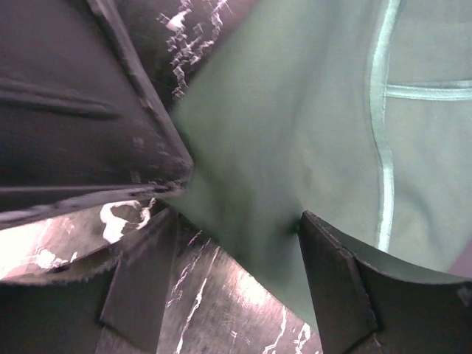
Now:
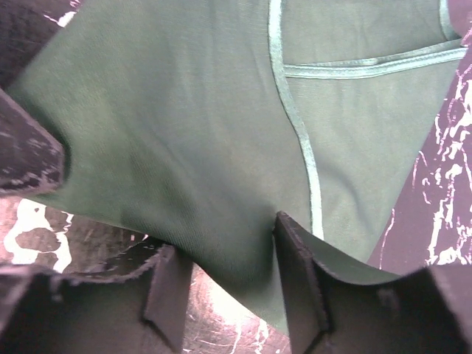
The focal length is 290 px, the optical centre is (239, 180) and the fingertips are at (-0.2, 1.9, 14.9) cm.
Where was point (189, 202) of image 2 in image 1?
[248, 205]
